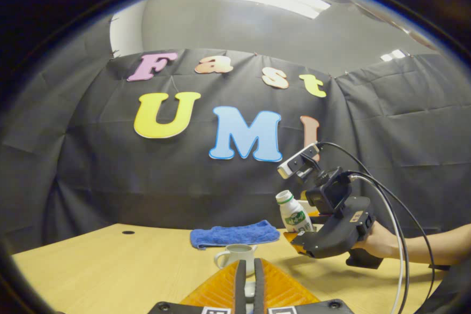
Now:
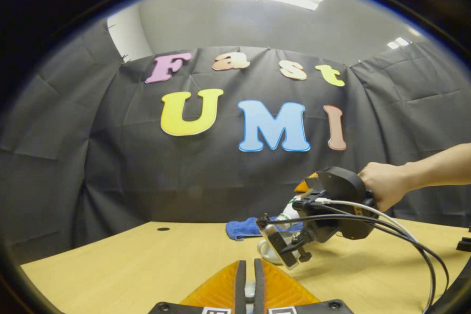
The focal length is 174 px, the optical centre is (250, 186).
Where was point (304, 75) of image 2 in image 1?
[286, 84]
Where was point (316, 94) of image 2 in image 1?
[295, 103]
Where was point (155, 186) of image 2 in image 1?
[123, 188]
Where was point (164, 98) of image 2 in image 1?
[141, 98]
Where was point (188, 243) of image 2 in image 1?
[151, 250]
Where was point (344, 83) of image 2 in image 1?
[325, 94]
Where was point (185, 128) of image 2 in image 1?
[157, 130]
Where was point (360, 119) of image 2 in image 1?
[338, 131]
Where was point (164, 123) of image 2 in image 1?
[137, 124]
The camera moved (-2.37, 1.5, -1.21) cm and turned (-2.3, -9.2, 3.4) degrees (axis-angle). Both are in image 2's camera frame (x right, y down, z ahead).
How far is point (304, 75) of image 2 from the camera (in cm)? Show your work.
In image 1: (286, 84)
Lens distortion: too large to triangulate
Estimated depth ≈ 87.3 cm
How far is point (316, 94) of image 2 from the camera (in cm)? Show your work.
In image 1: (295, 103)
Lens distortion: too large to triangulate
Estimated depth ≈ 86.4 cm
